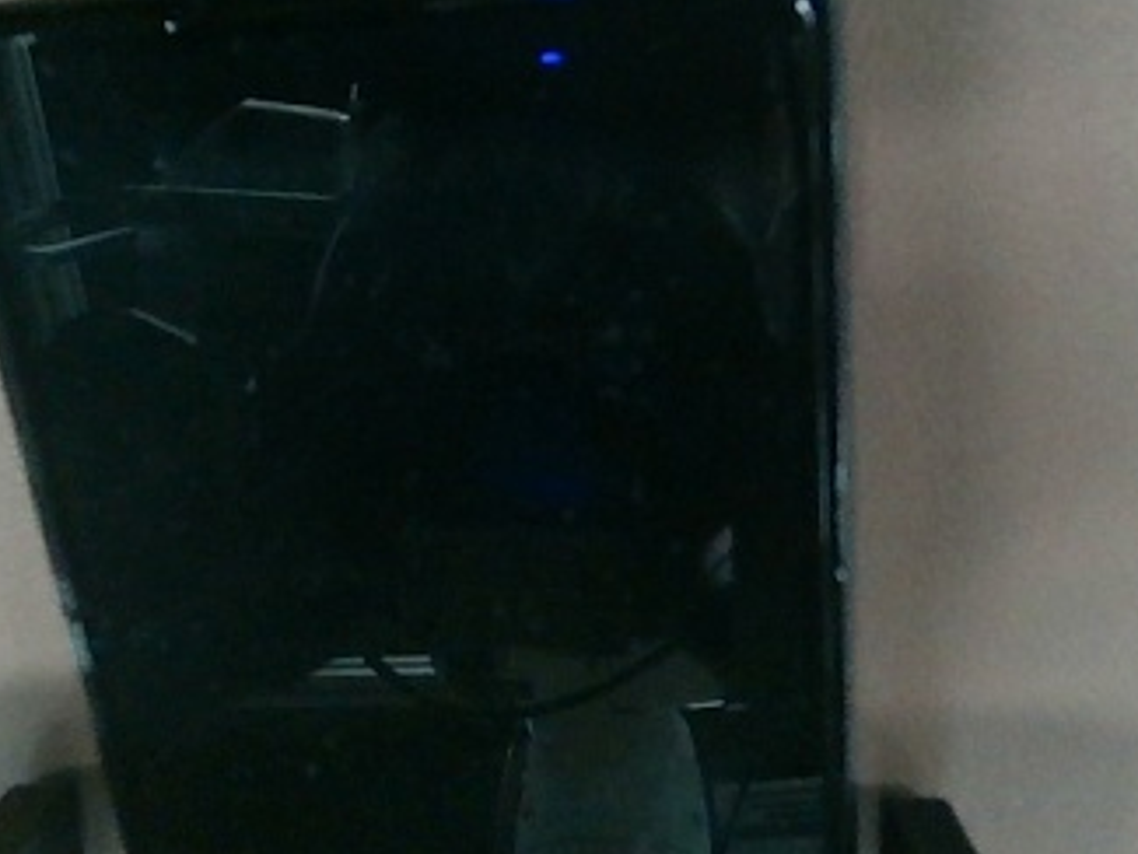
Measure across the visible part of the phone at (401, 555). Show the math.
Real size ≈ 6.9 cm
Endpoints: (54, 563), (841, 546)
Size in the image = √((841 − 54)² + (563 − 546)²) = 787 px
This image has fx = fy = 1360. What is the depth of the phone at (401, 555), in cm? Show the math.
Distance from the camera = focal length × real size / size in the image = 1360 × 6.9 / 787 = 11.9 cm
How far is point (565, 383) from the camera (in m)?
0.111
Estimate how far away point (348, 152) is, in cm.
10.5
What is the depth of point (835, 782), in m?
0.126
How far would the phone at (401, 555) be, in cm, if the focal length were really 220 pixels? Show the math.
Distance from the camera = focal length × real size / size in the image = 220 × 6.9 / 787 = 1.9 cm
